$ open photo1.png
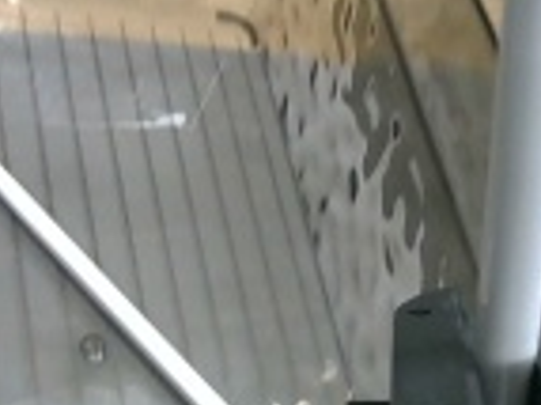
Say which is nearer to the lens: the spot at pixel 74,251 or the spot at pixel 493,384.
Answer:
The spot at pixel 493,384.
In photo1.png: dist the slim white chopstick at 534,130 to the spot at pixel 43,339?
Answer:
Roughly 17.7 centimeters.
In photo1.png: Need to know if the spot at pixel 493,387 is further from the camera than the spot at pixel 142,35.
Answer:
Nope.
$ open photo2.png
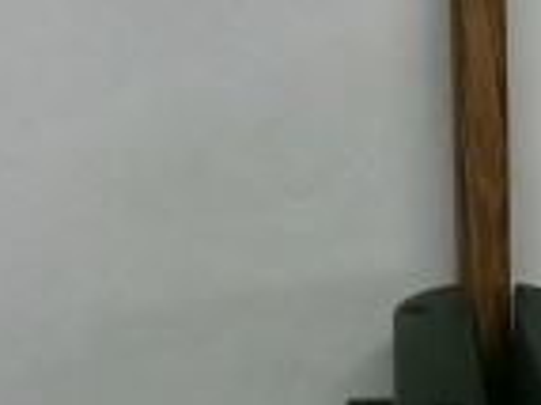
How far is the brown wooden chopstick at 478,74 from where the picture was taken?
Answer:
Roughly 10.6 centimeters.
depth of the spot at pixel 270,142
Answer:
Roughly 11.4 centimeters.
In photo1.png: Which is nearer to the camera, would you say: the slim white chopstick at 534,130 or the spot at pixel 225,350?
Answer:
The slim white chopstick at 534,130.
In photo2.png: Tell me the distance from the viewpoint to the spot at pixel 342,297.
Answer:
Roughly 11.0 centimeters.
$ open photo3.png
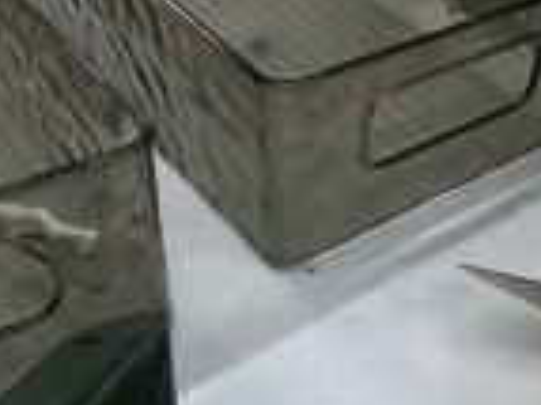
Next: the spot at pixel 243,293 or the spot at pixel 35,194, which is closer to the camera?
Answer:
The spot at pixel 35,194.
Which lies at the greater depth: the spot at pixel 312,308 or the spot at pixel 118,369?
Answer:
The spot at pixel 312,308.
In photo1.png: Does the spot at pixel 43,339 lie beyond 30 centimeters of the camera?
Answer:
Nope.
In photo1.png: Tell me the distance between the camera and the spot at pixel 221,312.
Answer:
Roughly 24.7 centimeters.
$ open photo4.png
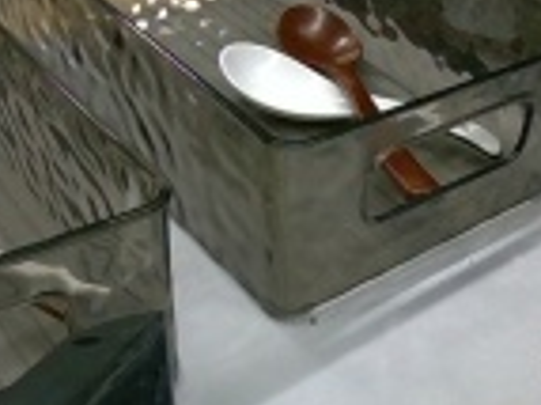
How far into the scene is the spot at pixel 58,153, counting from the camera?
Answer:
Roughly 30.0 centimeters.
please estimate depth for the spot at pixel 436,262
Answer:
Roughly 32.2 centimeters.
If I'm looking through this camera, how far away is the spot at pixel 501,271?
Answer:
Roughly 32.0 centimeters.
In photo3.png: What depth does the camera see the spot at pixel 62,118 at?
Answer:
Roughly 29.4 centimeters.
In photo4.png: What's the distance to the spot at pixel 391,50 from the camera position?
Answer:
Roughly 42.7 centimeters.
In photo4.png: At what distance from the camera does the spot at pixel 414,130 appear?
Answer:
Roughly 27.8 centimeters.
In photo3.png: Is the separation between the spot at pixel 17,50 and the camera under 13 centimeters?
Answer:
Nope.
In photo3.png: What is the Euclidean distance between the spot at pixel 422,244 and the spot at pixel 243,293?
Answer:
Roughly 6.9 centimeters.
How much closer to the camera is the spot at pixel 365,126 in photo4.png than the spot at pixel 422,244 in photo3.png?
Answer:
3.9 centimeters.
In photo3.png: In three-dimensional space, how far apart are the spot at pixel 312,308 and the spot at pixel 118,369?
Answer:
Roughly 19.7 centimeters.
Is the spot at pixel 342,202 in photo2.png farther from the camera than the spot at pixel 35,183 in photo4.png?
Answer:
Nope.
